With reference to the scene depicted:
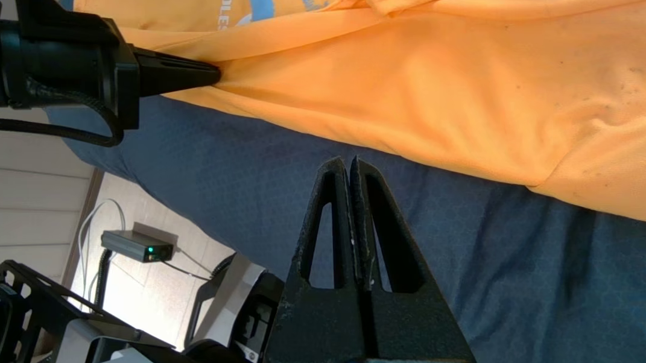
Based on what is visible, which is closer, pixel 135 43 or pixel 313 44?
pixel 313 44

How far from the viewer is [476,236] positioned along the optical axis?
233 millimetres

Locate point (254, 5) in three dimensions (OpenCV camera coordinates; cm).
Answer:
(-6.1, -15.5, 33.8)

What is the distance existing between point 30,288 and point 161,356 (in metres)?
0.24

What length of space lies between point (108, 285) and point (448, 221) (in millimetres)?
1395

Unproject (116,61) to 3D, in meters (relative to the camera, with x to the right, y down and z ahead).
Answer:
(-0.141, -0.082, 0.258)

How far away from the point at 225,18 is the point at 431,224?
0.26m

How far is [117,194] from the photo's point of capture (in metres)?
1.35

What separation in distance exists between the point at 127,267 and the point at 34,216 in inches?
13.61

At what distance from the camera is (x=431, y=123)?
9.54 inches

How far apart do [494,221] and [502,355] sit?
83 mm

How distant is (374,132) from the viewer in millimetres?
259

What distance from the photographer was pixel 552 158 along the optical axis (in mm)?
203

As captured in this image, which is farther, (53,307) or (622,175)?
(53,307)

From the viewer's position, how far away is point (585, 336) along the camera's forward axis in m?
0.20

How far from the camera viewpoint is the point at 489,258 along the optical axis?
0.23m

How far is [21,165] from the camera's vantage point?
45.43 inches

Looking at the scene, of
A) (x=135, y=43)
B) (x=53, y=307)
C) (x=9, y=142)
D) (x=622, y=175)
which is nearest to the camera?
(x=622, y=175)

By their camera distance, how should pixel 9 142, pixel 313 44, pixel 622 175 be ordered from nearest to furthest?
pixel 622 175 → pixel 313 44 → pixel 9 142

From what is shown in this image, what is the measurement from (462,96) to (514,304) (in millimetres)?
126

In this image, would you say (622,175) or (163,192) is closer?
(622,175)

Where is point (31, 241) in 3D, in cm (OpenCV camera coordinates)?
(-98.0, 20.1, 125.6)

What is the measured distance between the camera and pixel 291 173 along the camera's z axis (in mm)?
313
